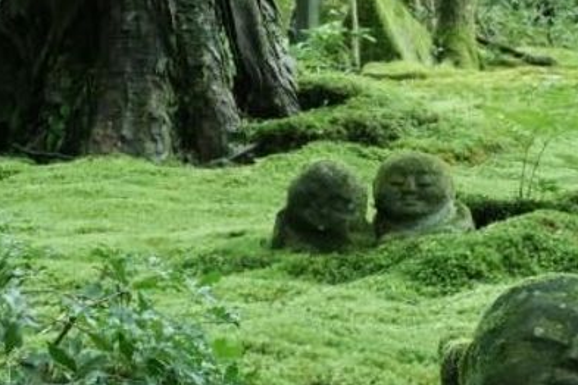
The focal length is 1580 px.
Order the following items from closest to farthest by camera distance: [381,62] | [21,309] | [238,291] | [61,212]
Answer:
1. [21,309]
2. [238,291]
3. [61,212]
4. [381,62]

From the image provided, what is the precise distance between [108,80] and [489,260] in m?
3.05

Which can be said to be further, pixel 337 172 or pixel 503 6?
pixel 503 6

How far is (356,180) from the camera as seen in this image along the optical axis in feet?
17.5

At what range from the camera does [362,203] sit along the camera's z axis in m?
5.37

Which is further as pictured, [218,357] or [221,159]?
[221,159]

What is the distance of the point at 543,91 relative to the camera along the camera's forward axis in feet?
35.0

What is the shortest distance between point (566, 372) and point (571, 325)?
0.09 m

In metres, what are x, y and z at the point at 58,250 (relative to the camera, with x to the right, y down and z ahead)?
(-0.81, 0.20, 5.58)

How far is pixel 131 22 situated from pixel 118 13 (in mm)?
79

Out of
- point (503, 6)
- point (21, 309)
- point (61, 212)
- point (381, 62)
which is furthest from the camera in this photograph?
point (503, 6)

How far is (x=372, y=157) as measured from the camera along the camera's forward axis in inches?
302

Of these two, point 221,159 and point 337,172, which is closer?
point 337,172

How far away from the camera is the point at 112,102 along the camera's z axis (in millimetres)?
7599

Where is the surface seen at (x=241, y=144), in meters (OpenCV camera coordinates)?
(-0.23, -0.23, 7.74)

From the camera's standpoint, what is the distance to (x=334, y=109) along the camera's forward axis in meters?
8.19

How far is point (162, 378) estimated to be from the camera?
10.3ft

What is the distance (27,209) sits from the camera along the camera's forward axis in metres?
6.56

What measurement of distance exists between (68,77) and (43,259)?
2.51 meters

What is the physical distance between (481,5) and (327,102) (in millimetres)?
9560

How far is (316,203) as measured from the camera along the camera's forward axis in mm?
5277

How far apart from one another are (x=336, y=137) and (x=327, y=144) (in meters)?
0.15

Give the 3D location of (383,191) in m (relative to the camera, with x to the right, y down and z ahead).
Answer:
(0.32, 0.00, 5.30)
